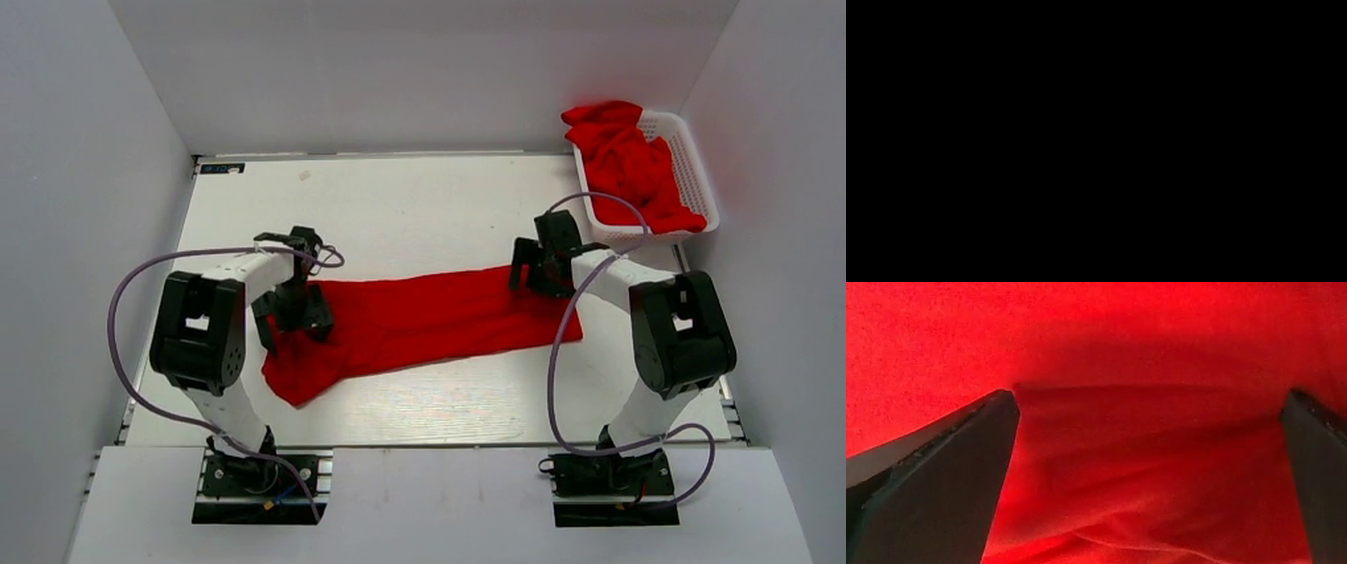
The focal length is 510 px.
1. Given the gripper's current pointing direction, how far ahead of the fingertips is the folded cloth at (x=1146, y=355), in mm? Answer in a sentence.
The forward offset of the folded cloth at (x=1146, y=355) from the gripper's fingertips along the gripper's pointing direction is 8 millimetres.
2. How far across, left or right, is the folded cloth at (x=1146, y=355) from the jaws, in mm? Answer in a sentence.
Measured sideways from the fingers, the position of the folded cloth at (x=1146, y=355) is 1 millimetre left.
